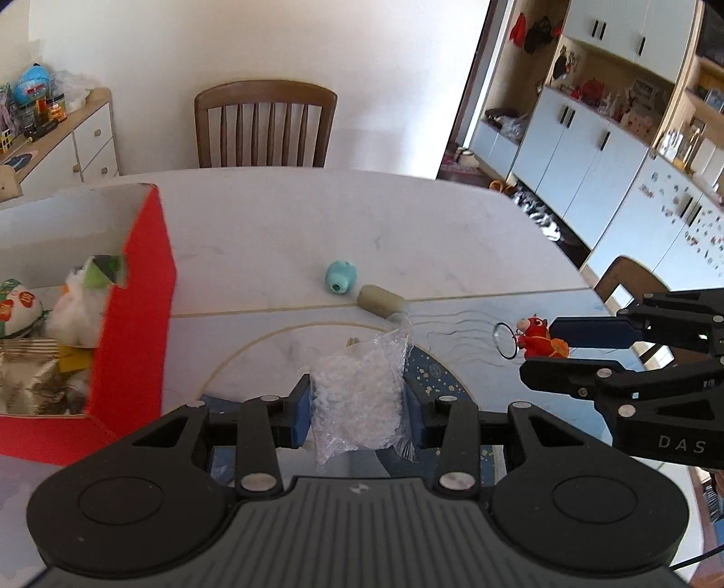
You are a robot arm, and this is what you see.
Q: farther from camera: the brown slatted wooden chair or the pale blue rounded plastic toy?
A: Of the two, the brown slatted wooden chair and the pale blue rounded plastic toy, the farther is the brown slatted wooden chair.
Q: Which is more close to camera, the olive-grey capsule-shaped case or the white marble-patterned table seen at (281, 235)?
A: Checking the olive-grey capsule-shaped case against the white marble-patterned table, the one with less depth is the olive-grey capsule-shaped case.
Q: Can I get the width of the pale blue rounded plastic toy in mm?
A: A grasp on the pale blue rounded plastic toy requires a jaw opening of about 31 mm.
